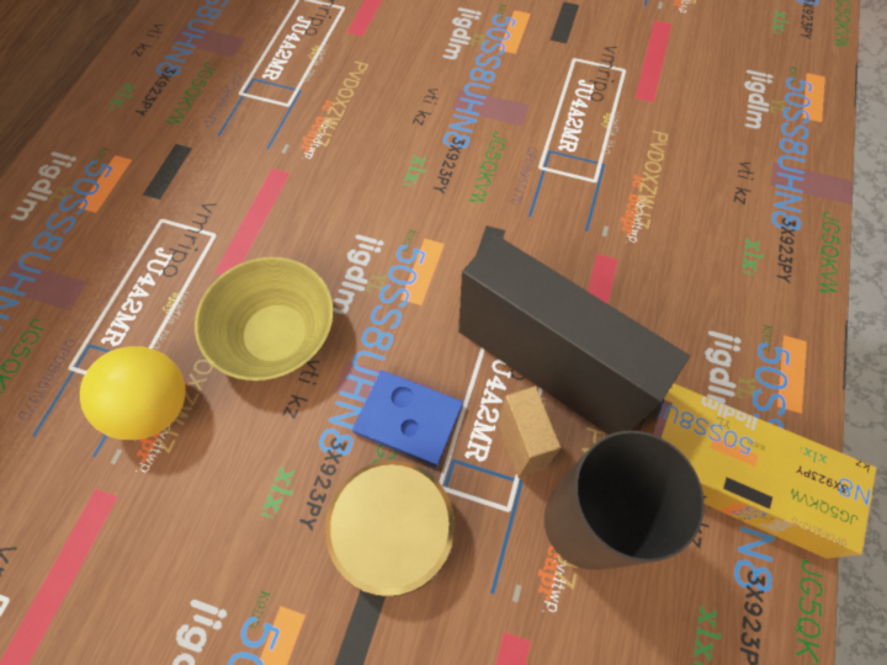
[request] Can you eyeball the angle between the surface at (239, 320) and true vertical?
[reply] 42°
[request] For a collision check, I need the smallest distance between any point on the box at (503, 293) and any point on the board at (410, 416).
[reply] 0.047m
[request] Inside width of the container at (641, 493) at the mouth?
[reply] 0.065m
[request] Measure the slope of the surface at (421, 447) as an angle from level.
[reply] 0°
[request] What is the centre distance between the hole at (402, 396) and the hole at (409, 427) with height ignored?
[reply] 0.025m
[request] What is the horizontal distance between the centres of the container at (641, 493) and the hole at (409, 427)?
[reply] 0.143m
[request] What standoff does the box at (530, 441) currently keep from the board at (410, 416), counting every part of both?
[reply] 0.029m
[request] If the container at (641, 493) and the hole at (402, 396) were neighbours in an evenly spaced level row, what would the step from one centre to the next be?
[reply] 0.161m
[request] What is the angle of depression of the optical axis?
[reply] 65°
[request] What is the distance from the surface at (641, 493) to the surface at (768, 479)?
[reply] 0.085m
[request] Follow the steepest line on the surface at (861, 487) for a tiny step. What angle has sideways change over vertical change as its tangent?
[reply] 90°
